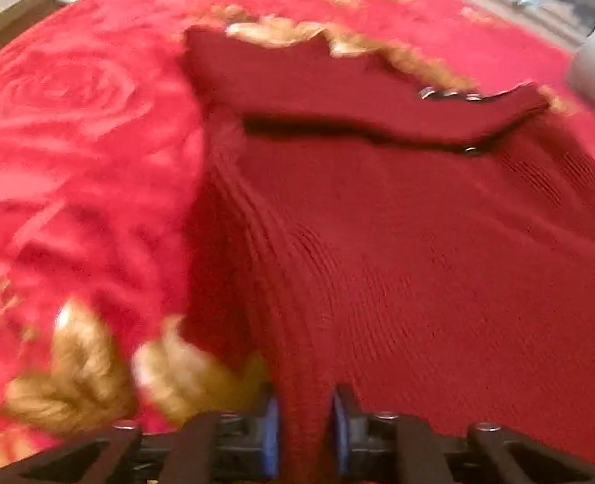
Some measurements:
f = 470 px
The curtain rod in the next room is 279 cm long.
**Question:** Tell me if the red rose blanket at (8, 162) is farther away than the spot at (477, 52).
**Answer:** No.

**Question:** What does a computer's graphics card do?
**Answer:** It processes and renders the images shown on the screen.

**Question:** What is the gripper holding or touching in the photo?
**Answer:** A fold of dark red ribbed fabric

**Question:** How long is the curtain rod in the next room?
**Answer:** 279 cm

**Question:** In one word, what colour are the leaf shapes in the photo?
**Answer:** Gold

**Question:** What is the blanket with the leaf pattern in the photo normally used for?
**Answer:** It is normally used to keep people warm, especially in bed.

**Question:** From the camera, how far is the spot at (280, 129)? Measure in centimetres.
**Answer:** 41 centimeters.

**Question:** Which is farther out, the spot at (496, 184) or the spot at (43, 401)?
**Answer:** The spot at (496, 184).

